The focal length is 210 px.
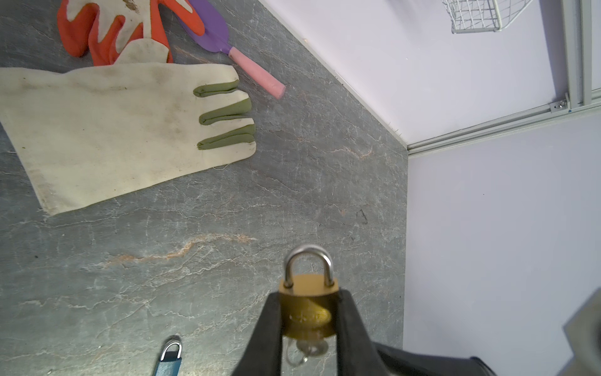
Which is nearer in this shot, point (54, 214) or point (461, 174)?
point (54, 214)

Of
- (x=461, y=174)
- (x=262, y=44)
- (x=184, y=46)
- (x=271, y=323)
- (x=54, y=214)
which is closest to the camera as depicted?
(x=271, y=323)

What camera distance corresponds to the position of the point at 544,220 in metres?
0.50

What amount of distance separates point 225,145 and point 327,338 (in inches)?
11.60

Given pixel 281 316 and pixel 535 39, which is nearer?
pixel 281 316

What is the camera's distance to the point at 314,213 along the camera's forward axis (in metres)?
0.43

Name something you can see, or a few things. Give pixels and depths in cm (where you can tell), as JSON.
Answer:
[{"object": "small key", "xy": [309, 349]}, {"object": "brass padlock", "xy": [307, 302], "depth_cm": 8.1}]

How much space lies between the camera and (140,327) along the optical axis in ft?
0.78

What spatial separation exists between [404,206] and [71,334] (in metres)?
0.73

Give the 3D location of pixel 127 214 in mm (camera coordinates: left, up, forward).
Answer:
(204, -32, 243)

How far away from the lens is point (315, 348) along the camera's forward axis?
0.229ft

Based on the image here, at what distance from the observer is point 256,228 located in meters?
0.34

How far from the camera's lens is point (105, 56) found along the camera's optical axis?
0.24m

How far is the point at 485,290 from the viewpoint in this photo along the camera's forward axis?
20.56 inches

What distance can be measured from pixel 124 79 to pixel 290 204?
27.5cm

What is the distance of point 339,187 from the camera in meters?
0.49

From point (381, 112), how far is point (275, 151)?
42.3cm

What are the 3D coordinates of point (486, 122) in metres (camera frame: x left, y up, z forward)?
(-0.542, 0.176, 0.629)
